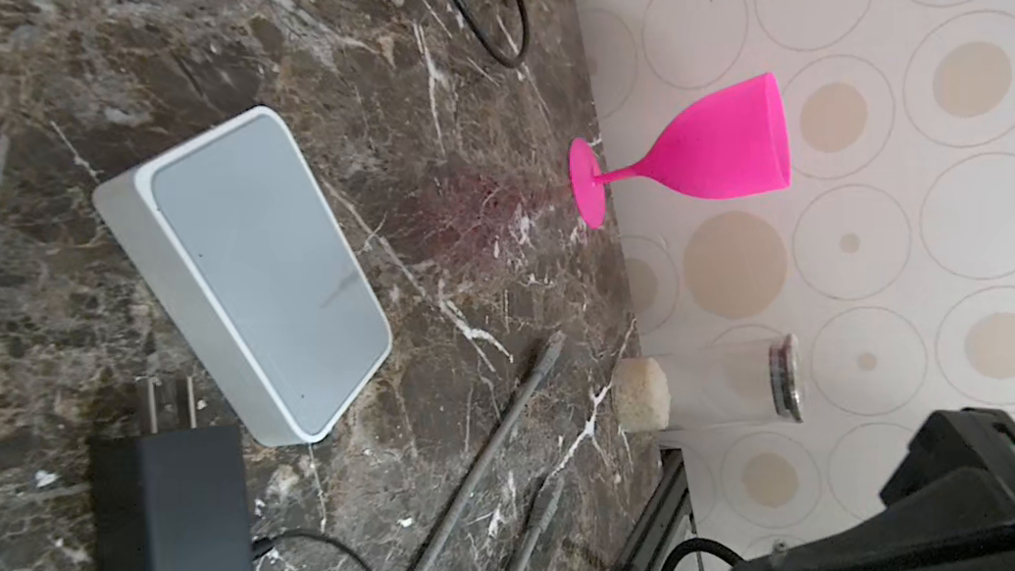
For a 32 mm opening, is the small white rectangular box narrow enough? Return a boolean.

False

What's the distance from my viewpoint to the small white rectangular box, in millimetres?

219 mm

